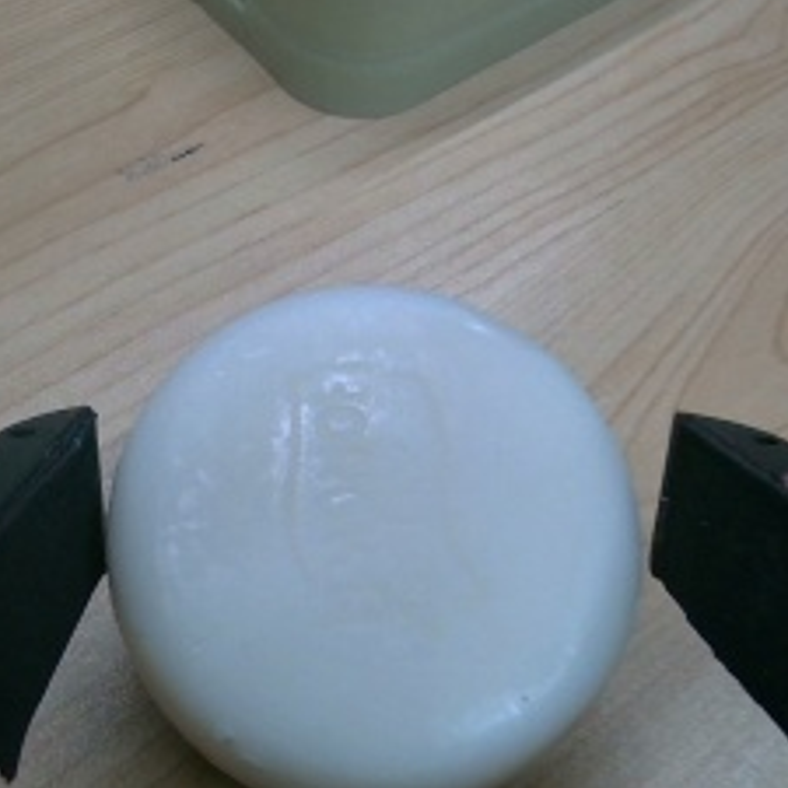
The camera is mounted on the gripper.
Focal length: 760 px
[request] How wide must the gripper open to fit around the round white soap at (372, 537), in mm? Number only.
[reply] 55
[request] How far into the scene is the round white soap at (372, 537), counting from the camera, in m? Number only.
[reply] 0.078
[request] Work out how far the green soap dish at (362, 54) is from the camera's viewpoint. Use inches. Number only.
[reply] 5.9
